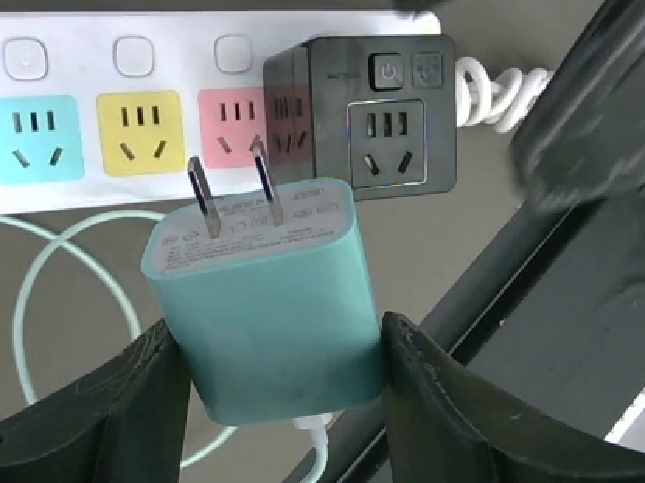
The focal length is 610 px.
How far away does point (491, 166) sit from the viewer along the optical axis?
0.348m

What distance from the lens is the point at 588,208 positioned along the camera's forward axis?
1.245 ft

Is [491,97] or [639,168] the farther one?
[491,97]

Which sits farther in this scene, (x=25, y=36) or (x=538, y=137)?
(x=25, y=36)

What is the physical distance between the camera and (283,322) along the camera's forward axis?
11.4cm

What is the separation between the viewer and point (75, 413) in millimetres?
83

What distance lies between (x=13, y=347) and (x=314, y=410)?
0.661ft

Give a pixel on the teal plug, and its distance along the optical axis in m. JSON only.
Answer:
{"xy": [271, 289], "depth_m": 0.110}

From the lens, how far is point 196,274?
0.350 feet

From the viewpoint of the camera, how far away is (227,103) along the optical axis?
0.855 ft

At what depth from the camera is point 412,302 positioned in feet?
1.121

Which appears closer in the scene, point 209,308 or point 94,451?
point 94,451

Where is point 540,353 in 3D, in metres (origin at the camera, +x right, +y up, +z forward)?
(0.131, -0.068, 0.374)

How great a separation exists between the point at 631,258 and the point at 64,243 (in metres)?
0.332

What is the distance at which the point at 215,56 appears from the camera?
256 mm

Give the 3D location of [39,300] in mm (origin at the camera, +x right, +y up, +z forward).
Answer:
(-131, -27, 271)

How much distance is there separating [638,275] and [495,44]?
174mm

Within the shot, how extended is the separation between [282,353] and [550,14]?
0.306 m
